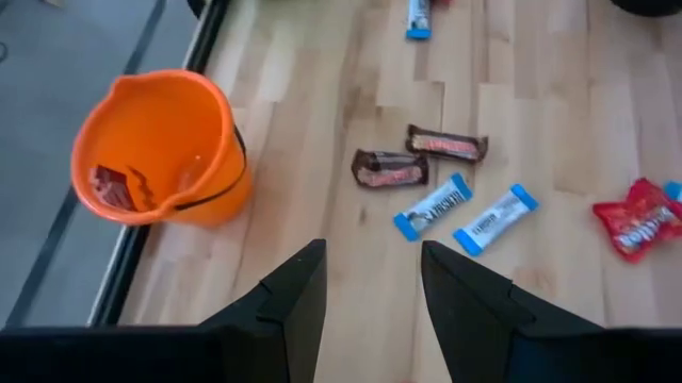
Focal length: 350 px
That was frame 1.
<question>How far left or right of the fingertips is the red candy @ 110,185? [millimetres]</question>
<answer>That's 258 mm to the left.</answer>
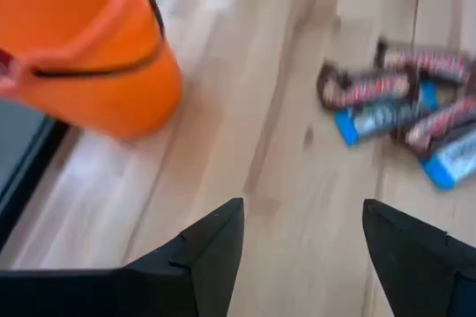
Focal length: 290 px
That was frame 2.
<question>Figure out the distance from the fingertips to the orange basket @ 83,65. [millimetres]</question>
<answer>Around 173 mm, I'd say.</answer>
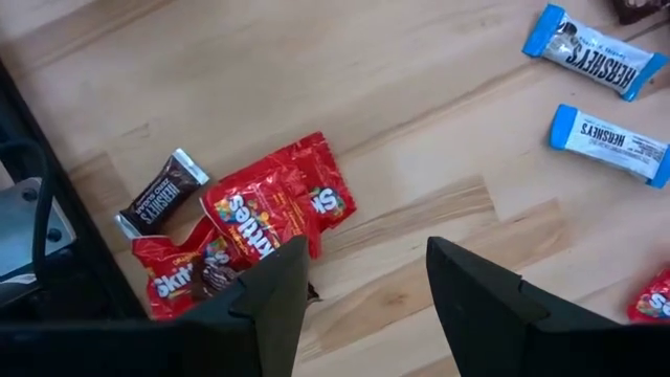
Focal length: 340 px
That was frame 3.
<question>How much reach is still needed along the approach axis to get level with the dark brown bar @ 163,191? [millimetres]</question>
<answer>127 mm in the pointing direction.</answer>
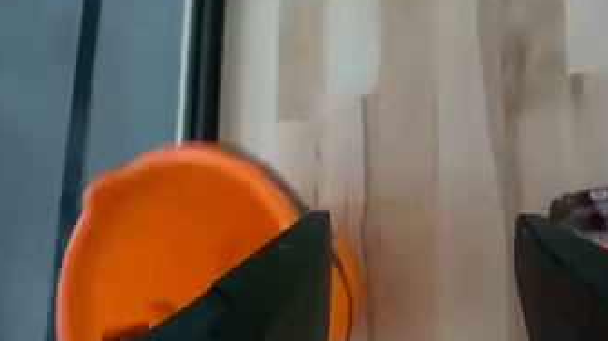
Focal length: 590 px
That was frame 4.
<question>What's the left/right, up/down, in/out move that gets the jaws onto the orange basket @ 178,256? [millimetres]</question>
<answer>Should be 143 mm to the left, 159 mm down and 252 mm forward.</answer>
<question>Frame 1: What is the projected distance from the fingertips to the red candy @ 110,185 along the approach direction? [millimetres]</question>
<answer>About 245 mm, forward only.</answer>
